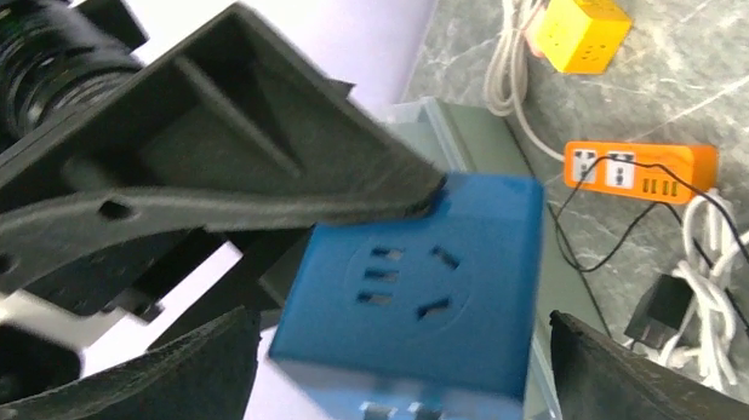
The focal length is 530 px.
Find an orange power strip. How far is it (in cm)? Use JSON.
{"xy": [617, 178], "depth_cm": 50.3}
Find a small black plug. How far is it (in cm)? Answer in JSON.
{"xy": [659, 312], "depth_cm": 43.8}
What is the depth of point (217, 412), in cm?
10.7
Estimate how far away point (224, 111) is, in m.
0.141
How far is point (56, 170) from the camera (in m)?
0.133
